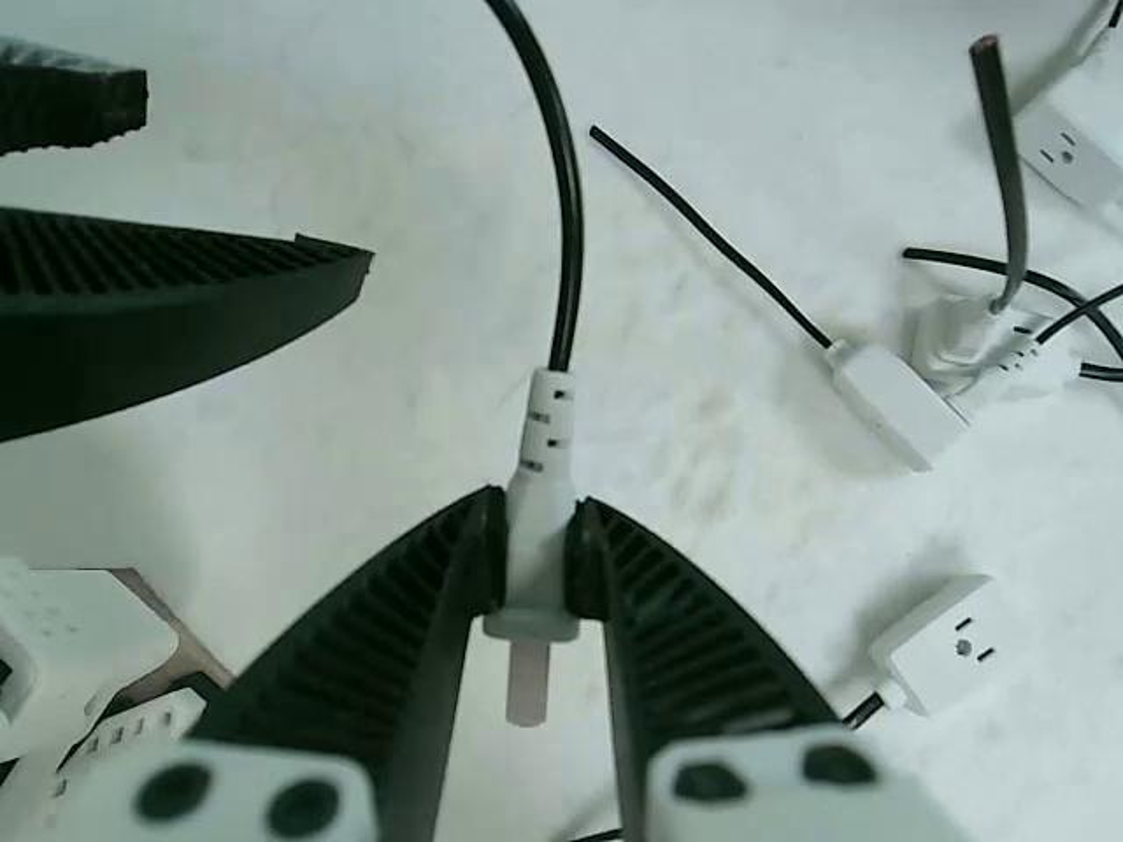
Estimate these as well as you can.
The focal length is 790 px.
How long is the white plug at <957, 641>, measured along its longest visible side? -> 5.6 cm
